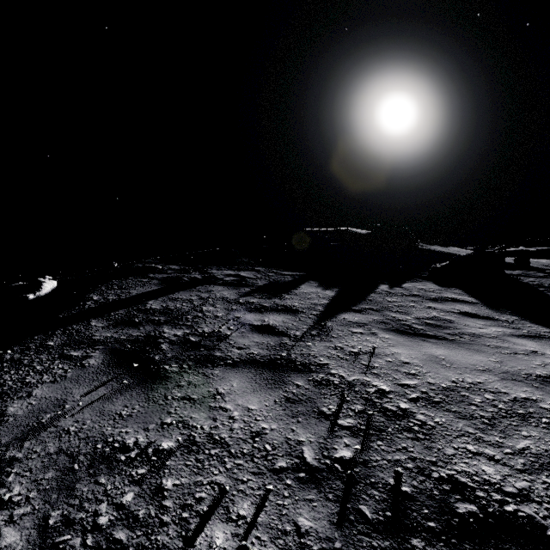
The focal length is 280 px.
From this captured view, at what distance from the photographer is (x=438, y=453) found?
6.53 ft

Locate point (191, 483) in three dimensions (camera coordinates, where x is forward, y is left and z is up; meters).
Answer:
(1.76, 0.54, -1.33)

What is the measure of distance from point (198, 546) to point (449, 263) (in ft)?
38.7

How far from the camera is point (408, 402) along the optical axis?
258 centimetres

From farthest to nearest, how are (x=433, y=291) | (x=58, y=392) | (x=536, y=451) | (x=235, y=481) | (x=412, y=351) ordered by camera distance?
1. (x=433, y=291)
2. (x=412, y=351)
3. (x=58, y=392)
4. (x=536, y=451)
5. (x=235, y=481)

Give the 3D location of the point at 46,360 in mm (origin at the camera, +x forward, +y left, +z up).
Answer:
(3443, 2857, -1071)

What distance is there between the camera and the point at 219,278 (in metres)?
8.16

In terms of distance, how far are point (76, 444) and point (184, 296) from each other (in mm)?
4212

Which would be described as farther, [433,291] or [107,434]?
[433,291]

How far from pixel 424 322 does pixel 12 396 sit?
5.76 m

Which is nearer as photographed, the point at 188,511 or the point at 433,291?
the point at 188,511

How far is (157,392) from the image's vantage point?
277cm

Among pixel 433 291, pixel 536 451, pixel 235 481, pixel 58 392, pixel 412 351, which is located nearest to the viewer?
pixel 235 481

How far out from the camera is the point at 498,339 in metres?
4.12

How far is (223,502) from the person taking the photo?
1.64 m

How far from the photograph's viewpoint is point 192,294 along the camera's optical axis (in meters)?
6.39

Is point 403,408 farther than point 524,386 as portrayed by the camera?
No

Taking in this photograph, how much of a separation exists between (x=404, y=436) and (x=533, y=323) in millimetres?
4722

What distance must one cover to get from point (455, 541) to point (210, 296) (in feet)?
17.9

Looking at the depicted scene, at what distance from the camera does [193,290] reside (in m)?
6.77

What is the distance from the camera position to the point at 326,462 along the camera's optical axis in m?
1.92

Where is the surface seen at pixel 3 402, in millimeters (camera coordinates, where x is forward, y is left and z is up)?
(2605, 2569, -1209)

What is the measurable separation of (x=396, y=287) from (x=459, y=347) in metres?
3.93
